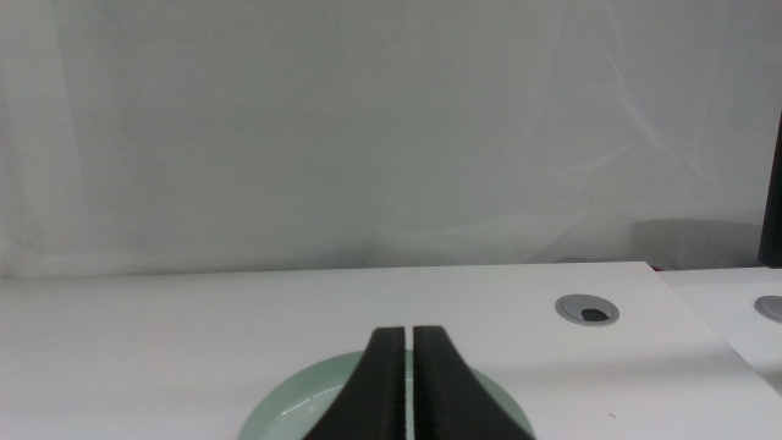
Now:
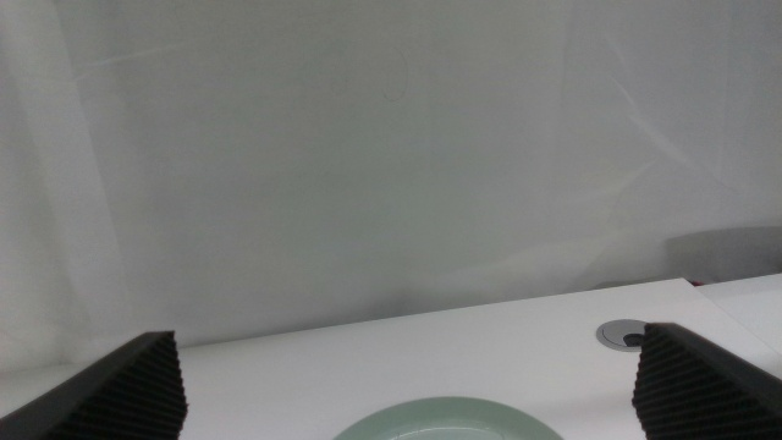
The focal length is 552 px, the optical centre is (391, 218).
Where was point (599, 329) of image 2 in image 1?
[559, 301]
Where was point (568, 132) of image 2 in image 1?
[556, 103]
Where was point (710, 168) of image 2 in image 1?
[687, 157]
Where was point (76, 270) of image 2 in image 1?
[31, 182]
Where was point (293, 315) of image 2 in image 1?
[257, 255]
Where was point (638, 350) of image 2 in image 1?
[595, 325]
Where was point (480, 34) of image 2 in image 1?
out of view
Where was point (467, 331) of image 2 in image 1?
[430, 290]
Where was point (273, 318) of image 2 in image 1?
[235, 256]
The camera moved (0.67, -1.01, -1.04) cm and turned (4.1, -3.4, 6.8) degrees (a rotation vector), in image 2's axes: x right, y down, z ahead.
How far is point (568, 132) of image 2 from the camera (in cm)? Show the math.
In image 1: (556, 103)
Lens distortion: small
With the camera's turn undone = (556, 103) rotated by (-4.1, 3.4, -6.8) degrees = (577, 121)
Parallax in y = 121 - 132 = -11 px
Pixels from centre = 121 - 218 = -97 px
Depth = (focal length * move down - pixels from centre * move ahead) / parallax = (552 * (-1.01) - (-97) * (-1.04)) / (-11) = (-557.52 - 100.88) / (-11) = -658.4 / (-11) = 59.9 cm
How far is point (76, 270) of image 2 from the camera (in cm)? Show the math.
In image 1: (31, 182)
Lens distortion: small
With the camera's turn undone = (31, 182) rotated by (-4.1, 3.4, -6.8) degrees = (76, 262)
Parallax in y = 262 - 270 = -8 px, too small to triangulate
Depth: about 58.3 cm
